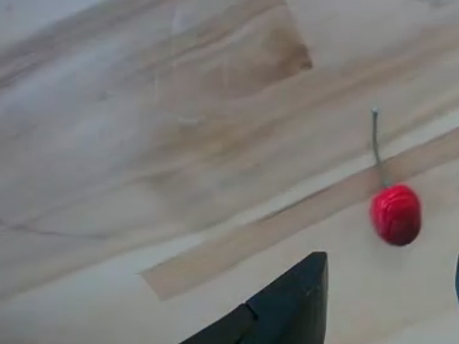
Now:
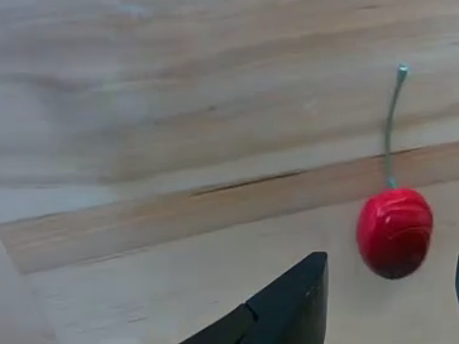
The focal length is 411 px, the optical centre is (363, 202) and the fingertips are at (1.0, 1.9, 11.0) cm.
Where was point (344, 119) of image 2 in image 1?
[345, 149]
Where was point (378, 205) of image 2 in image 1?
[381, 200]
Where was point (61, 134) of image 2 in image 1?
[164, 206]
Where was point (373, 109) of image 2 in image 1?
[363, 137]
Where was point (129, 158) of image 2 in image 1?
[212, 210]
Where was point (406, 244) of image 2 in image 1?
[406, 221]
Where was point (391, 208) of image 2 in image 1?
[389, 200]
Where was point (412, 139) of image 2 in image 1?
[395, 148]
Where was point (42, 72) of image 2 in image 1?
[146, 172]
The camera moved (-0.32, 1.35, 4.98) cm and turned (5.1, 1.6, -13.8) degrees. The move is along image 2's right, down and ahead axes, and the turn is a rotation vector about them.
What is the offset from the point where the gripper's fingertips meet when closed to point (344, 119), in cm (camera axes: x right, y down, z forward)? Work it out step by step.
Same point in image 1: (345, 149)
Lens distortion: small
Corrected for the turn = (345, 149) rotated by (-5.1, -1.6, 13.8) degrees = (342, 181)
Shift in y = 181 - 119 = 62 px
Pixels from centre = 181 - 202 = -21 px
Depth = (focal length * move down - pixels from centre * move ahead) / shift = (411 * 1.35 - (-21) * 4.98) / 62 = (554.85 - (-104.58)) / 62 = 659.43 / 62 = 10.6 cm
Right of the camera = (x - centre x) * depth / focal length = (344 - 363) * 10.6 / 411 = -0.5 cm
Down from the camera = (y - centre y) * depth / focal length = (119 - 202) * 10.6 / 411 = -2.1 cm
From the fingertips = (right, down, depth) - fingertips = (-0.5, -2.1, 10.6) - (1.0, 1.9, 11.0) = (-1.5, -4.0, -0.4) cm
Between the fingers? no
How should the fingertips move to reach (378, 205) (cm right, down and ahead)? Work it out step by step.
Same point in image 1: (381, 200)
Lens distortion: small
Corrected for the turn = (381, 200) rotated by (-5.1, -1.6, 13.8) degrees = (365, 239)
Shift in y = 239 - 205 = 34 px
Pixels from centre = 239 - 202 = 37 px
Depth = (focal length * move down - pixels from centre * move ahead) / shift = (411 * 1.35 - 37 * 4.98) / 34 = (554.85 - 184.26) / 34 = 370.59 / 34 = 10.9 cm
Right of the camera = (x - centre x) * depth / focal length = (378 - 363) * 10.9 / 411 = 0.4 cm
Down from the camera = (y - centre y) * depth / focal length = (205 - 202) * 10.9 / 411 = 0.1 cm
From the fingertips = (right, down, depth) - fingertips = (0.4, 0.1, 10.9) - (1.0, 1.9, 11.0) = (-0.6, -1.8, -0.1) cm
Between the fingers? maybe
